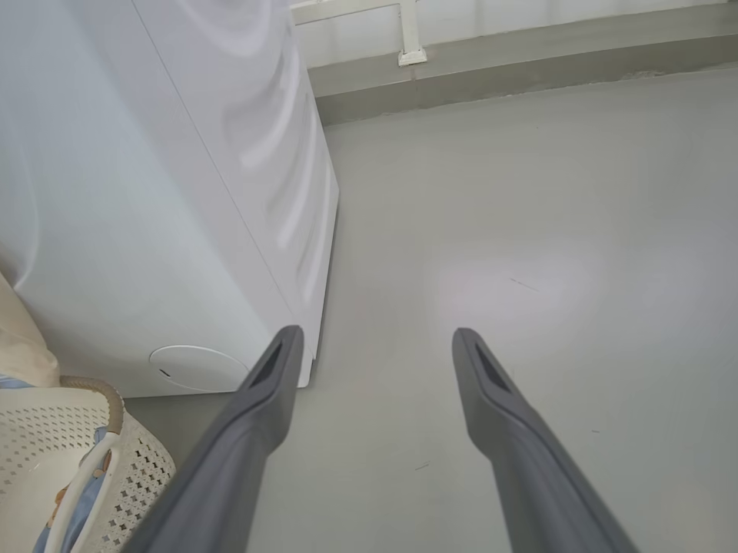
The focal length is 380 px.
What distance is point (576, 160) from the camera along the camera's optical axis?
673 millimetres

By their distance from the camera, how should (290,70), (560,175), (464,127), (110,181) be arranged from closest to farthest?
(110,181)
(290,70)
(560,175)
(464,127)

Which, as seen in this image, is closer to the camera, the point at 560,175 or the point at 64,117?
the point at 64,117

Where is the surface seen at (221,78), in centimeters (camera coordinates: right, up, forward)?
(-11.5, 15.5, 29.5)

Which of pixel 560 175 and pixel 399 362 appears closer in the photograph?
pixel 399 362

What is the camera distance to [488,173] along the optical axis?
27.41 inches

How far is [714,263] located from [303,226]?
516 mm

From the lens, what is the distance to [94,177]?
0.238 m

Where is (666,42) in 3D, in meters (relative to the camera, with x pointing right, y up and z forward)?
(0.639, 0.504, 0.795)

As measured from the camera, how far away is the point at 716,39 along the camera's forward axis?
2.547 ft

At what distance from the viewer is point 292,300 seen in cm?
41.8

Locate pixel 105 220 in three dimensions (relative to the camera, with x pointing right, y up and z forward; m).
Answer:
(-0.184, 0.039, 0.264)

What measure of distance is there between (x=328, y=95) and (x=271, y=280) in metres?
0.694

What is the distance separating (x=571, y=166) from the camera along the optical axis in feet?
2.190

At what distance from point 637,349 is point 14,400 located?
68.6cm

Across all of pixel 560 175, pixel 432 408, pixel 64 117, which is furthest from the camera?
pixel 560 175

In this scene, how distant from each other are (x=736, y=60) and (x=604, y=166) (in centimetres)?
50.9

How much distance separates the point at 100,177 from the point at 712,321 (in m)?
0.595

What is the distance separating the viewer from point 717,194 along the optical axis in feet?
1.802

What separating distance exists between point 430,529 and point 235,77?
43.0 centimetres

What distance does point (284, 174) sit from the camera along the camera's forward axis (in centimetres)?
41.7

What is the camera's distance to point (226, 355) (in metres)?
0.391

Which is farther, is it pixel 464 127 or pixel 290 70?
pixel 464 127
